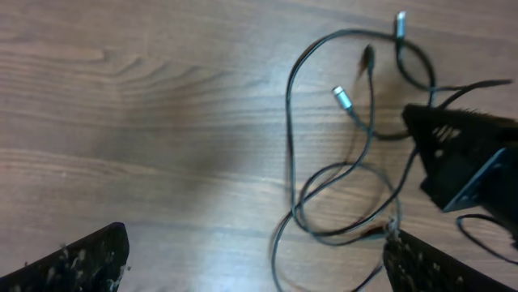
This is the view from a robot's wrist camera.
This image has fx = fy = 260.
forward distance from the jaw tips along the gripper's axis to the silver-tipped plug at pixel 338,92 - 25.1 centimetres
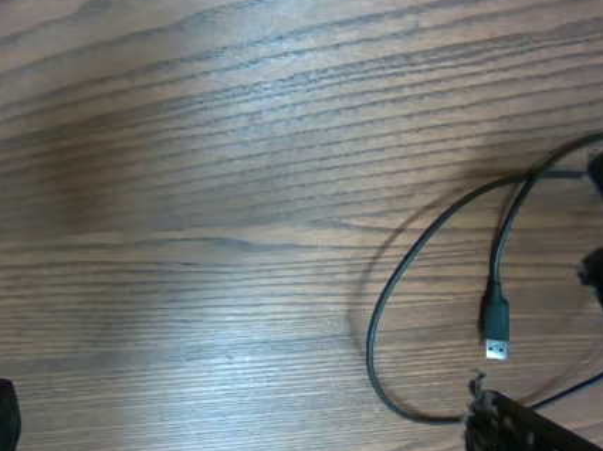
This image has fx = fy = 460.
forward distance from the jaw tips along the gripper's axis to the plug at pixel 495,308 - 16.7 centimetres
